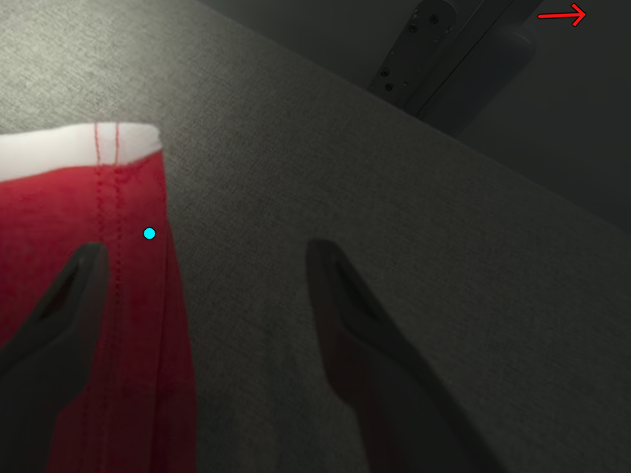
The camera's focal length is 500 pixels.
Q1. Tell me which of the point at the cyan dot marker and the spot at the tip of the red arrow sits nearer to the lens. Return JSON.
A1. {"answer": "point at the cyan dot marker"}

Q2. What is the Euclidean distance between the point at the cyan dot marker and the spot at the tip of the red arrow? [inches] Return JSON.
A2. {"answer_in": 16.0}

